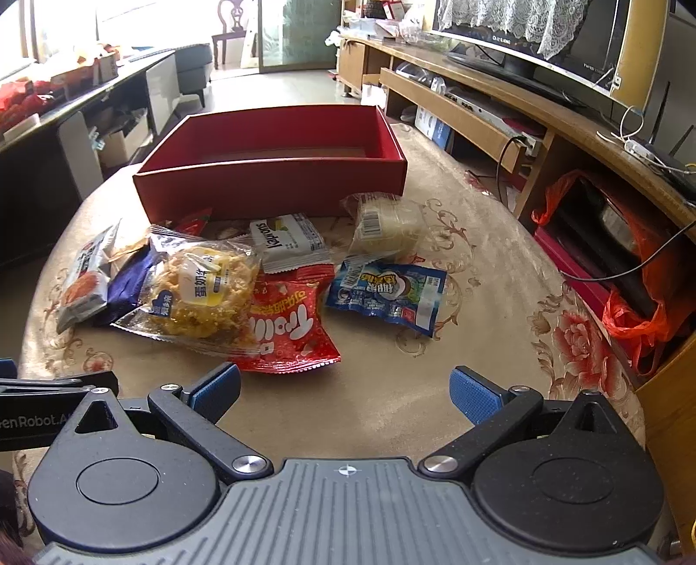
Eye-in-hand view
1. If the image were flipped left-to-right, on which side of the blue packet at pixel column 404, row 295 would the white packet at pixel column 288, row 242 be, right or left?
right
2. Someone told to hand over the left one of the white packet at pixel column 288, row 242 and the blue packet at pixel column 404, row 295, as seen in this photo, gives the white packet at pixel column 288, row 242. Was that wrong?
no
